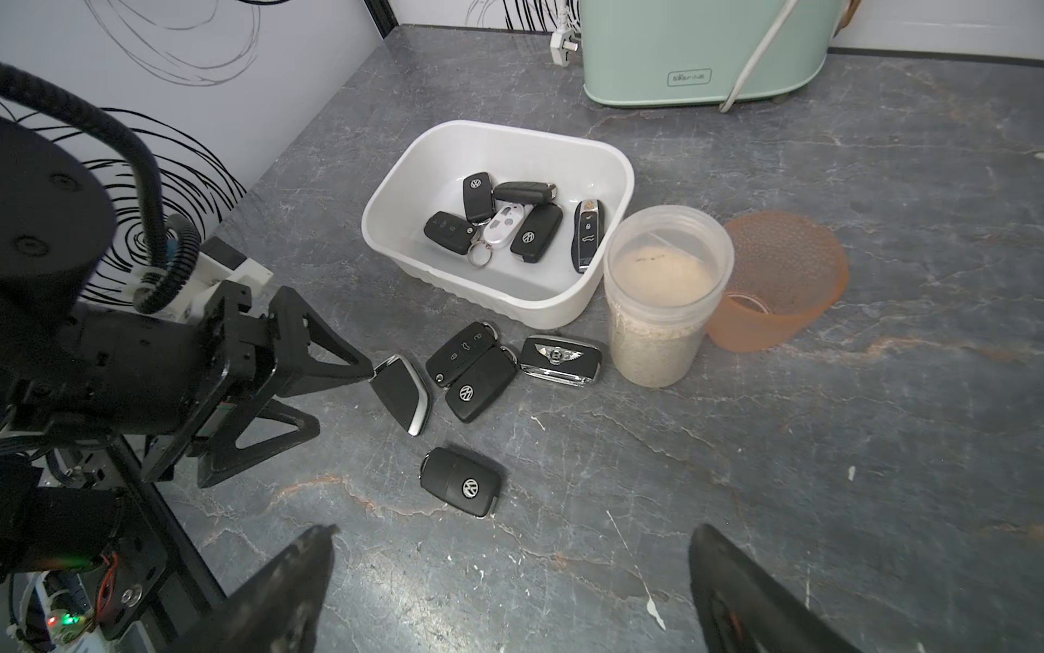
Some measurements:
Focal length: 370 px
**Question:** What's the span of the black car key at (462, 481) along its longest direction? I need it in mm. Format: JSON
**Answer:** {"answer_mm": 66}

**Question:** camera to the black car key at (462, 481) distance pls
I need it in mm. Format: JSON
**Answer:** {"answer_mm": 279}

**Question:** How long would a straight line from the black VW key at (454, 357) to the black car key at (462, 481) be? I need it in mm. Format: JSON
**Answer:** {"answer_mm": 98}

